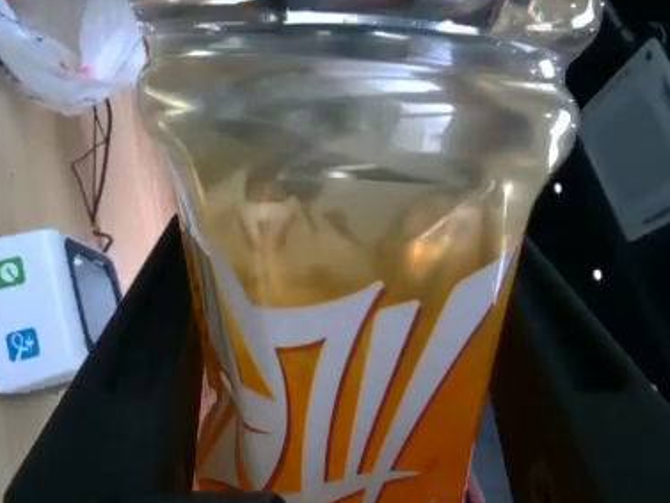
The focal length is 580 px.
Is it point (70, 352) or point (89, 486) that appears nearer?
point (89, 486)

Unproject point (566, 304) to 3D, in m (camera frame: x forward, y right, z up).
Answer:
(0.093, 0.036, -0.008)

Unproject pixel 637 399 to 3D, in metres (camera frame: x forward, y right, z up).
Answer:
(0.078, 0.039, -0.019)

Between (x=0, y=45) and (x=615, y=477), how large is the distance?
0.556 metres

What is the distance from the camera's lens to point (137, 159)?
83.5 cm

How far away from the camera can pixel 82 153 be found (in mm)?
775

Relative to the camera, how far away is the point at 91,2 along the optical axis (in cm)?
65.0

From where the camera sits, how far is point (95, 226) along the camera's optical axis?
29.62 inches

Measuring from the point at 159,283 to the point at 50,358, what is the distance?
279 millimetres

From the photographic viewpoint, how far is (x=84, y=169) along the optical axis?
76.2cm

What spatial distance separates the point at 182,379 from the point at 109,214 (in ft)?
2.576

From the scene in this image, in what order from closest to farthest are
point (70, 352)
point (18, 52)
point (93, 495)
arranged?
1. point (93, 495)
2. point (70, 352)
3. point (18, 52)

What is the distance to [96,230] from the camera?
0.756 metres

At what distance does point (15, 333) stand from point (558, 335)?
33.0cm

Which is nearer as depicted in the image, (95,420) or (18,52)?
(95,420)

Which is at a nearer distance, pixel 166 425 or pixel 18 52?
pixel 166 425

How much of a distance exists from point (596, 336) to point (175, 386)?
2.40 inches

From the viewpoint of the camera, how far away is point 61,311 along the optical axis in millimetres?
341

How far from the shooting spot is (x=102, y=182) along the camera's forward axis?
807 mm

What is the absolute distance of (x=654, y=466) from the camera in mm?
70

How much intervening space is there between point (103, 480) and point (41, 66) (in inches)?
21.37

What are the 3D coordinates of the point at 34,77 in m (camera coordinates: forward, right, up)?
(0.515, -0.278, 0.162)

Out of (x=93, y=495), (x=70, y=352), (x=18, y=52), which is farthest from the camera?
(x=18, y=52)
